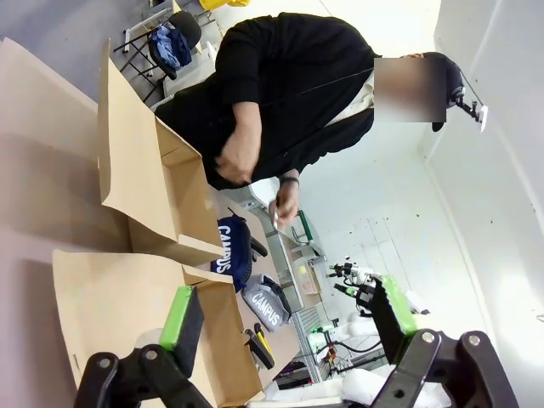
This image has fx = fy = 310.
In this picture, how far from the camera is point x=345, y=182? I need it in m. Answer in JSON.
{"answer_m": 3.919}
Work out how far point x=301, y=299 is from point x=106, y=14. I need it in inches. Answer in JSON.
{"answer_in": 114.5}
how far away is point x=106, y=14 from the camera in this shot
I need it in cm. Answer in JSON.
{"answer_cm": 207.1}
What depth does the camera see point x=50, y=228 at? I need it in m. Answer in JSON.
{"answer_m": 0.307}
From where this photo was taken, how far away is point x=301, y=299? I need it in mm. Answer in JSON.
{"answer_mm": 2118}
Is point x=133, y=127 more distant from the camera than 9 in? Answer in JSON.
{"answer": true}
